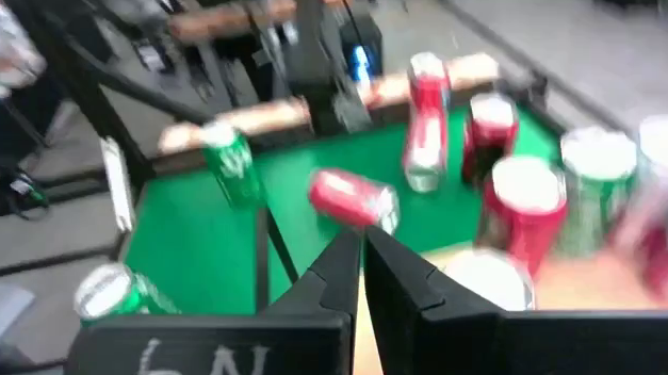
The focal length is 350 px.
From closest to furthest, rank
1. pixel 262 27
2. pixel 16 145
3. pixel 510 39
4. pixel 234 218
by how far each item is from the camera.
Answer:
pixel 234 218 < pixel 262 27 < pixel 16 145 < pixel 510 39

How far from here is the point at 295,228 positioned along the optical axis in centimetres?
51.1

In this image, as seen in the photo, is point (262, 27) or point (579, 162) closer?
point (579, 162)

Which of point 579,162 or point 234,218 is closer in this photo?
point 579,162

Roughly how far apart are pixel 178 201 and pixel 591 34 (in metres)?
3.140

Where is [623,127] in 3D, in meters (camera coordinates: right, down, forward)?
(1.508, -0.313, 1.786)

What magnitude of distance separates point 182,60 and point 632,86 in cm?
250.6

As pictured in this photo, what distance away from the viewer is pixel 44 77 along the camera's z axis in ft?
7.898

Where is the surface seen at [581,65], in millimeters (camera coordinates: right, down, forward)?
(1645, -811, 2280)

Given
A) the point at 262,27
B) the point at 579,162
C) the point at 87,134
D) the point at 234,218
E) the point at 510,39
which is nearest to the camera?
the point at 579,162

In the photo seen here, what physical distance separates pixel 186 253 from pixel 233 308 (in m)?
0.133

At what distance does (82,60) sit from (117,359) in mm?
603

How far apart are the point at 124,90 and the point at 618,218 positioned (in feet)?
2.137

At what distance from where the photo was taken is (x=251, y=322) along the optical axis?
0.114 ft

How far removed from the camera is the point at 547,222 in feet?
0.897

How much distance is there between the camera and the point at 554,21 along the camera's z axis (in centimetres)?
279.5

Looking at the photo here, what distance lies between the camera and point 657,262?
310 mm

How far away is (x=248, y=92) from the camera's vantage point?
1858 mm

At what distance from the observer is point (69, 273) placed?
164.1cm

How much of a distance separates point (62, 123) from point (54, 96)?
0.656 feet

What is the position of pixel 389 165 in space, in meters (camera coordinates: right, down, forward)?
(0.092, -0.037, 0.581)

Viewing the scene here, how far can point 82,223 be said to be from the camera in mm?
1865

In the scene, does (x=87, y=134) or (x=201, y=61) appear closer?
(x=201, y=61)
